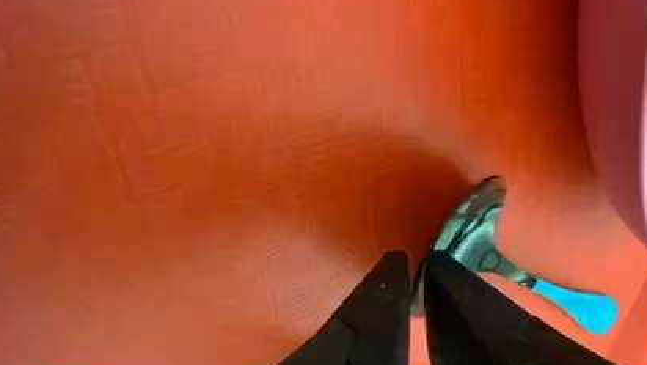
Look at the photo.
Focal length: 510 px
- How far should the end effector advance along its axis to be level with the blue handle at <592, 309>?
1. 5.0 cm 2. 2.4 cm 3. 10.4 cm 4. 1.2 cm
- 3
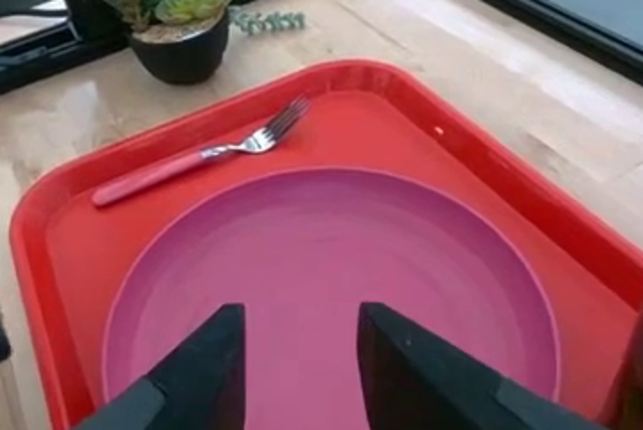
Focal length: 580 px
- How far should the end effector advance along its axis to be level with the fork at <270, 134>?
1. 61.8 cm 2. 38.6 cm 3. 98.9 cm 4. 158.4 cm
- 2
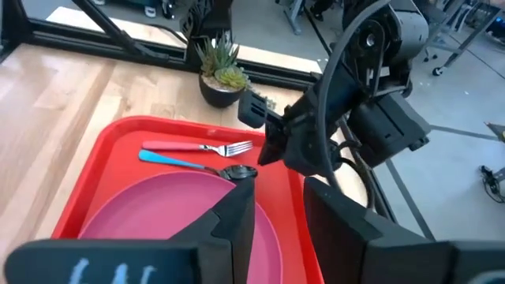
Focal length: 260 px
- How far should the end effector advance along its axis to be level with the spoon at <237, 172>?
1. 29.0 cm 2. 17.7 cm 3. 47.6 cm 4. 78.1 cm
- 1
